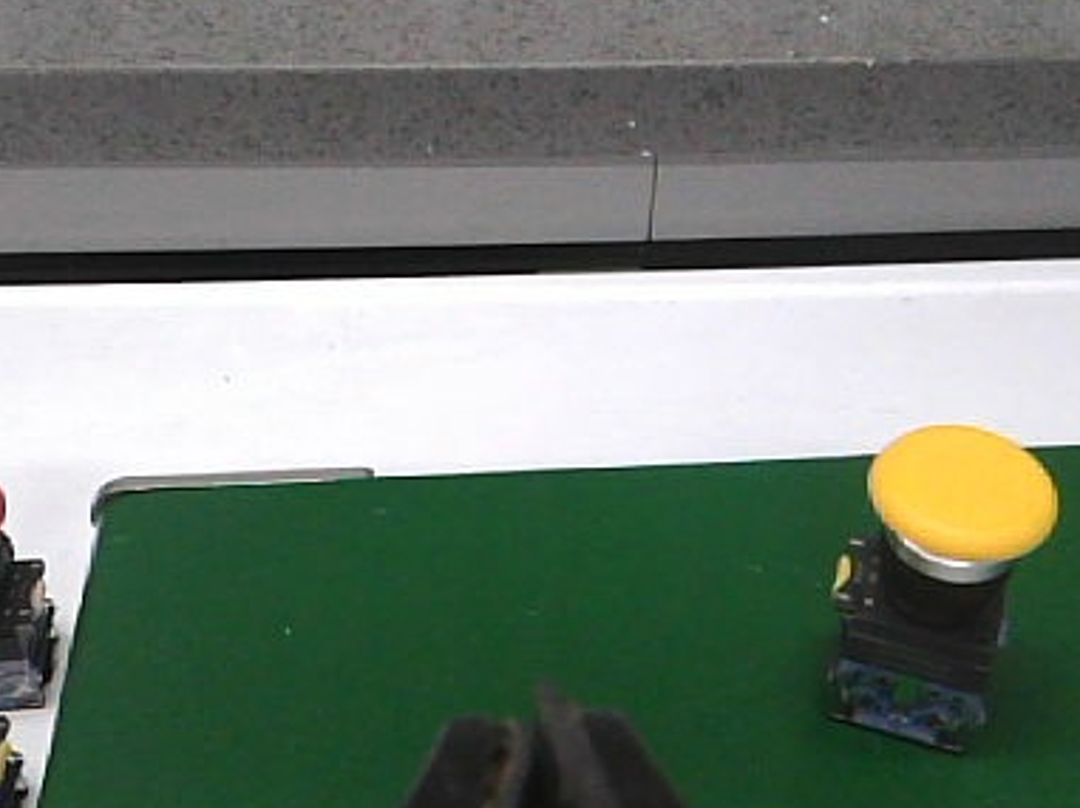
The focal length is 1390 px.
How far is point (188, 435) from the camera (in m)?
0.508
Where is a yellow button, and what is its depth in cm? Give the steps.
Location: (959, 491)
Opposite edges: (871, 493), (1055, 493)
Apparent span = 1055 - 871 = 184 px
Real span ~ 3.9 cm
Distance from the camera = focal length * real span / apparent span = 1390 * 3.9 / 184 = 29.5 cm
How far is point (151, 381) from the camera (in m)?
0.528
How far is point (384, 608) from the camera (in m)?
0.365
